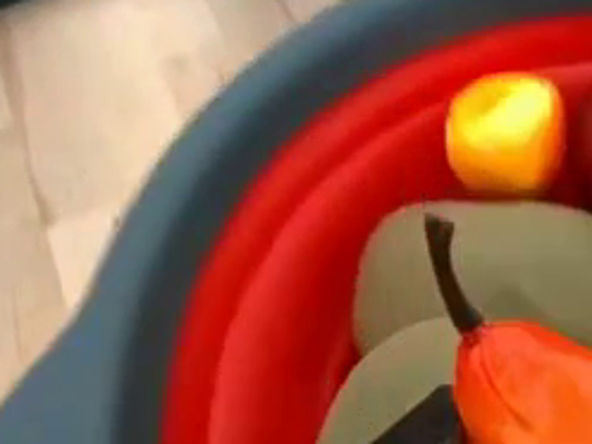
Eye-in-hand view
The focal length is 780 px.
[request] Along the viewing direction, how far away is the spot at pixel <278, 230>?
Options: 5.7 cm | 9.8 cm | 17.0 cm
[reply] 17.0 cm
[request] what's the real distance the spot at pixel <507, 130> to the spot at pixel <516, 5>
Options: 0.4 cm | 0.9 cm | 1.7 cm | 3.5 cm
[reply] 3.5 cm
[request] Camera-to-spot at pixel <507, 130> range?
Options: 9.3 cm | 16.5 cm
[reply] 16.5 cm
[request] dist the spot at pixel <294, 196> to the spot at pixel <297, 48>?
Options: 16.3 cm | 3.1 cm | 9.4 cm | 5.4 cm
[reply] 3.1 cm
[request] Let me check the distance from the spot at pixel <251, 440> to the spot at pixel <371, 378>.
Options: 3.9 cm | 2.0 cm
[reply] 3.9 cm
